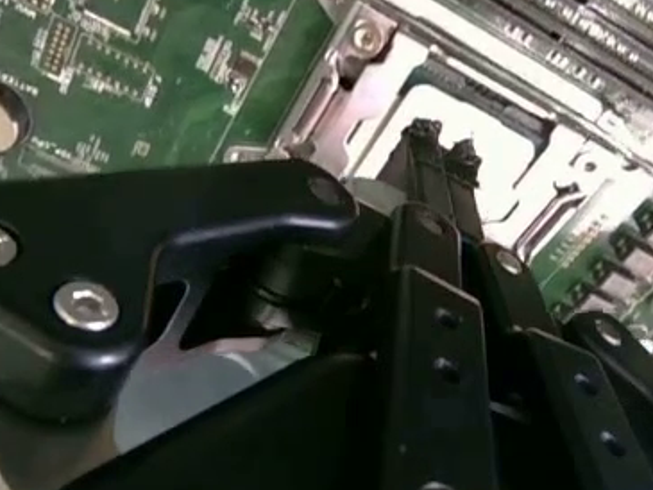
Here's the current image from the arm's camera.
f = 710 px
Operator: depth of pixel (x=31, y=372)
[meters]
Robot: 0.070 m
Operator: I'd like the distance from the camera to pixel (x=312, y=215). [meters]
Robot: 0.109 m
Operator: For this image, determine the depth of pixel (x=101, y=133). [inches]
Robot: 7.9 in
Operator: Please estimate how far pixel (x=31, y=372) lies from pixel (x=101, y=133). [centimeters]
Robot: 14.2 cm
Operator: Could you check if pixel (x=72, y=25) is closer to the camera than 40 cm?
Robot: Yes
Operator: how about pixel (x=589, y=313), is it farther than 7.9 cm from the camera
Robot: Yes
